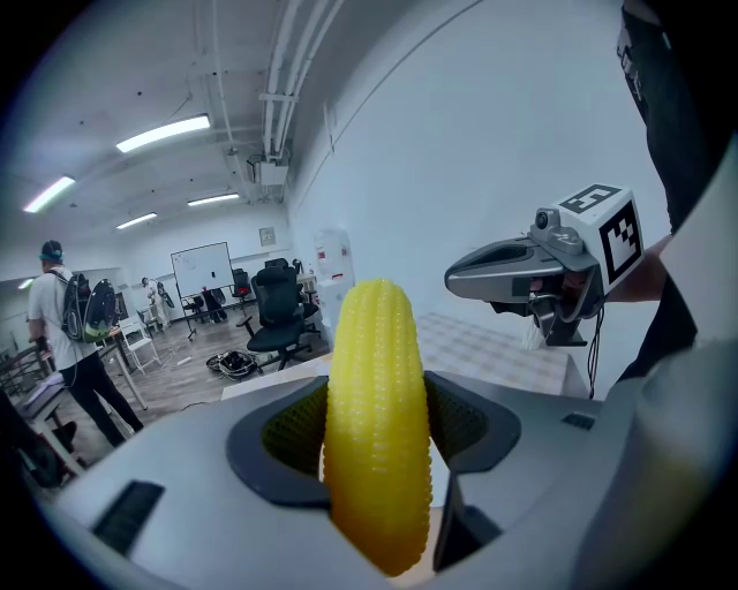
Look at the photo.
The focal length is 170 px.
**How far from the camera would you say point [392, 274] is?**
1.08 meters.

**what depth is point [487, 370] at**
0.39 meters.

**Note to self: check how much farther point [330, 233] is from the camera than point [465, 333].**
0.90 meters.

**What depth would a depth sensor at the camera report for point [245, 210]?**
4.08 meters.

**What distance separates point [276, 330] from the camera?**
1.65 meters.

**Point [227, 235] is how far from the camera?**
3.93 meters.

